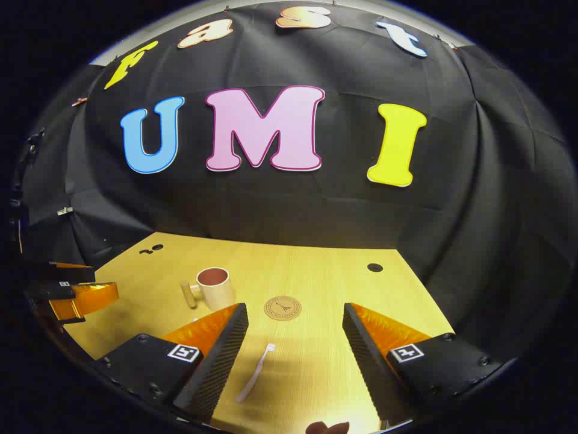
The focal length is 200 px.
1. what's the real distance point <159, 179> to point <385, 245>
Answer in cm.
I get 92.6 centimeters.
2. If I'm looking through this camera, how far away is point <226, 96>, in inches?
18.1 inches, roughly.
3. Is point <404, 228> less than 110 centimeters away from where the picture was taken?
Yes.
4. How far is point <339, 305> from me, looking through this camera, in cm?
Around 42.1 centimeters.
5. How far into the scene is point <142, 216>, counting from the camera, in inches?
27.3 inches or so.
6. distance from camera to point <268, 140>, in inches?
21.2 inches or so.
